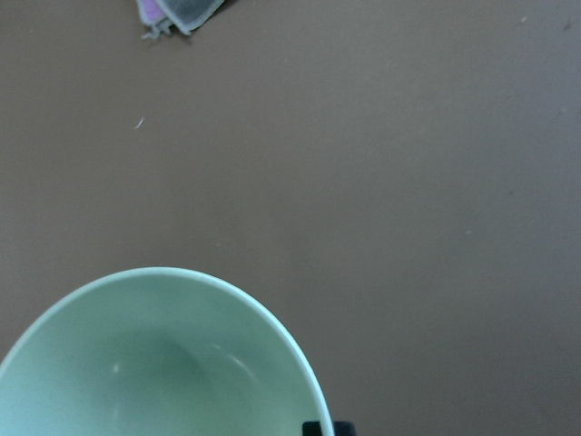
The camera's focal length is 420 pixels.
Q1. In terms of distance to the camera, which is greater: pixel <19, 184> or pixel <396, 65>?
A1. Pixel <19, 184>, it's more distant.

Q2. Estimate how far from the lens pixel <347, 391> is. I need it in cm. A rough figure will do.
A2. Its depth is about 23 centimetres.

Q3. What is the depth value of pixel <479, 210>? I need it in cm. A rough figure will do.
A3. Maybe 24 centimetres.

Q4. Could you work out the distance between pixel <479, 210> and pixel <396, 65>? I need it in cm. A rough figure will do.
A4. Close to 11 centimetres.

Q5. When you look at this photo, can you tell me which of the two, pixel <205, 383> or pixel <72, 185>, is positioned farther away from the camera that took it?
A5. My answer is pixel <72, 185>.

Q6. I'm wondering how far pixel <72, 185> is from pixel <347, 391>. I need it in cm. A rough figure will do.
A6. It's about 26 centimetres.

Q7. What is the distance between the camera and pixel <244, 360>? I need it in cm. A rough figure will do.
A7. Depth: 20 centimetres.

